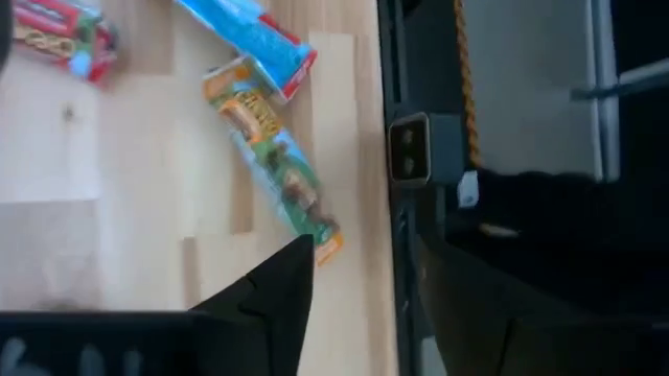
* **estimated depth of the surface at (102, 48) (cm):** 17.8
* **greater camera distance (the surface at (328, 286), the surface at (88, 164)):** surface at (328, 286)
* **depth to the front-edge bar at (274, 157) (cm):** 20.3
* **depth at the surface at (281, 221) (cm):** 22.3
* **3D dist the front-edge bar at (274, 157) to the surface at (102, 48) (cm):** 10.6
* **true distance the surface at (281, 221) to the surface at (328, 286) (cm):** 5.5
